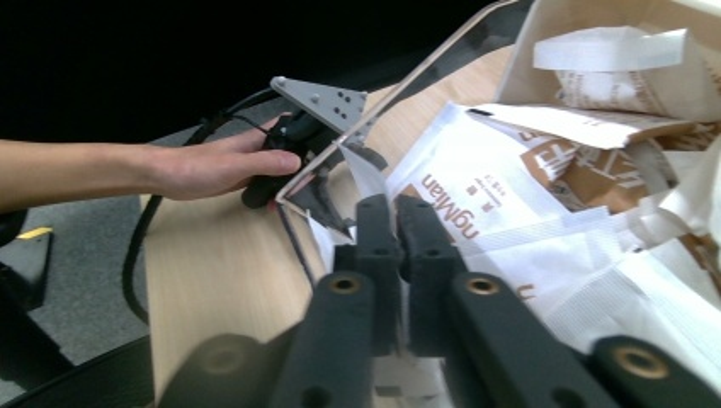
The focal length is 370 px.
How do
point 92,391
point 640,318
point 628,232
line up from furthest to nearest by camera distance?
1. point 92,391
2. point 628,232
3. point 640,318

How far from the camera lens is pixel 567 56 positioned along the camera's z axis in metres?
0.124

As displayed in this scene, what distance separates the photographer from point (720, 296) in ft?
0.273

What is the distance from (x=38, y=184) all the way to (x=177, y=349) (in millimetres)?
178

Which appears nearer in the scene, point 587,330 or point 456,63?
point 587,330

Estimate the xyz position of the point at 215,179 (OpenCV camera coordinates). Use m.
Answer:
(-0.120, -0.020, 0.306)

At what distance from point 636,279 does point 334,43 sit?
64.2 centimetres

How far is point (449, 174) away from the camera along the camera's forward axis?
4.93 inches

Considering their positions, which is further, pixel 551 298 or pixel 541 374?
pixel 551 298

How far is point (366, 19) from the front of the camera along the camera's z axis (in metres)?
0.632

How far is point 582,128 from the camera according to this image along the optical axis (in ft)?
0.352

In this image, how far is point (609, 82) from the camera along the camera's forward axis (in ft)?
0.376

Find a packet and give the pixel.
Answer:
(364, 172)

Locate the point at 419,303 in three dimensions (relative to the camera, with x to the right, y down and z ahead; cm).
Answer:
(1.3, 2.1, 7.9)

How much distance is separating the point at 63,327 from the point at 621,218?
1.453 metres

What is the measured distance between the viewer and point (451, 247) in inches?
3.20

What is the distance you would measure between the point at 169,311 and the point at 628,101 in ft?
1.180

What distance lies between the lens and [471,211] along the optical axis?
0.384 feet
